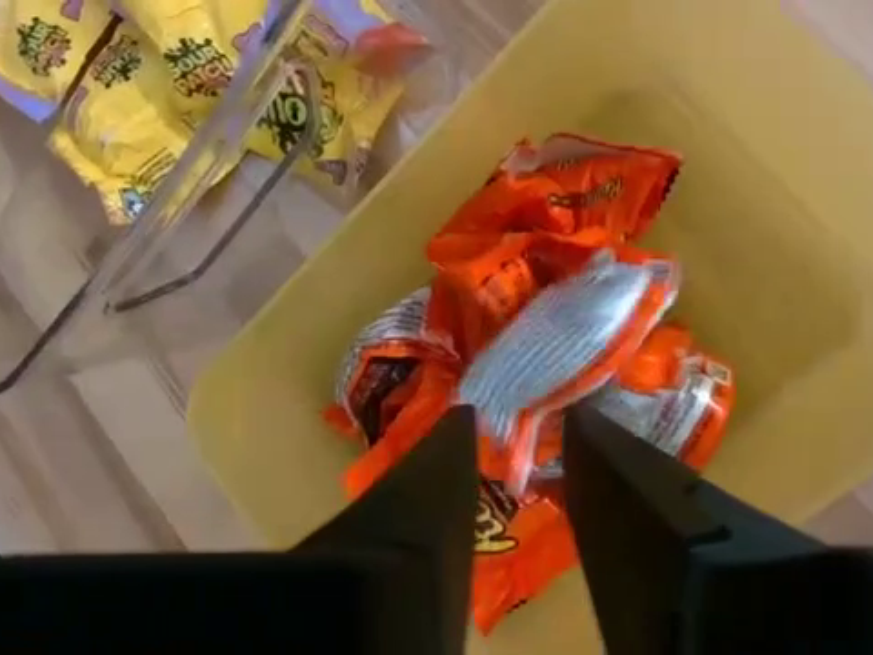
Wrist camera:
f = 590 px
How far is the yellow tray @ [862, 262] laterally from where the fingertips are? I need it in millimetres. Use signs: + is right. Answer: 109
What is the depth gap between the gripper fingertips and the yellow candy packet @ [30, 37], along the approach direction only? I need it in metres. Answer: 0.182
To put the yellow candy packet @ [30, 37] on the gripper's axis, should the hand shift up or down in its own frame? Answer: up
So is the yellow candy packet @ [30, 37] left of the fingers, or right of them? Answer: left
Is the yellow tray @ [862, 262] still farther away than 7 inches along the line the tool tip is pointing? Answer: no
